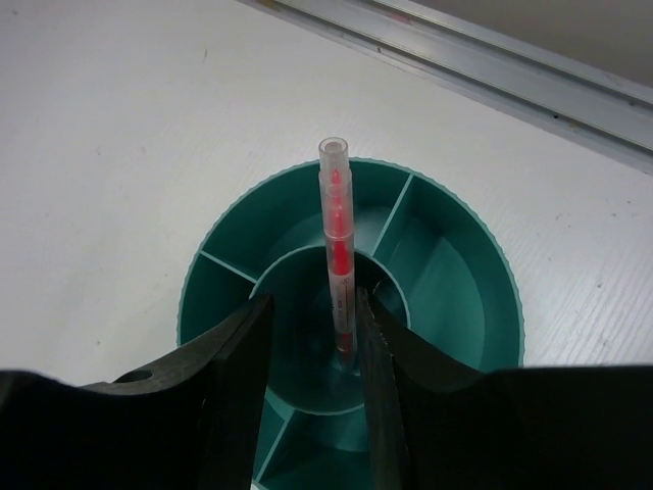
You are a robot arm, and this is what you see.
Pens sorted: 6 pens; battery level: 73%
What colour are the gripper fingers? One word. Black
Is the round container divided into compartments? Yes, it is.
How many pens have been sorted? 6 pens
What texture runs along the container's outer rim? Fine ridges
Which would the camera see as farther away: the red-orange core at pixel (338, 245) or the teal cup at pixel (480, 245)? teal cup
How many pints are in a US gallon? There are 8 pints in a US gallon.
